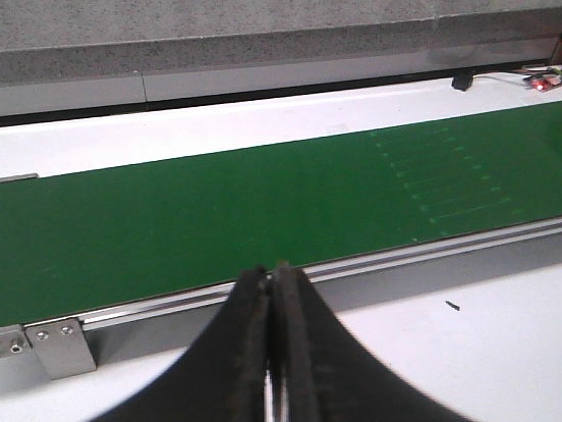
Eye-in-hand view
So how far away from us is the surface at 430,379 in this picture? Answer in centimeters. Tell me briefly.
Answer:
In camera coordinates, the surface at 430,379 has a depth of 39.1 centimeters.
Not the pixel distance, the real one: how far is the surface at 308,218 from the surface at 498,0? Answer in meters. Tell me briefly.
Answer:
The surface at 308,218 and the surface at 498,0 are 0.480 meters apart.
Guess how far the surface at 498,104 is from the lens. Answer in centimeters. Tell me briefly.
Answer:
Seen from the camera, the surface at 498,104 lies at a depth of 66.8 centimeters.
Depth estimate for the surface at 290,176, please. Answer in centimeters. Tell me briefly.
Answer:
The distance between the lens and the surface at 290,176 is 44.4 centimeters.
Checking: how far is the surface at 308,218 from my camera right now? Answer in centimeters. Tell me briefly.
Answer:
In this image, the depth of the surface at 308,218 is roughly 40.8 centimeters.
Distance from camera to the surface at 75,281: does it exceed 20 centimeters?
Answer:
Yes.
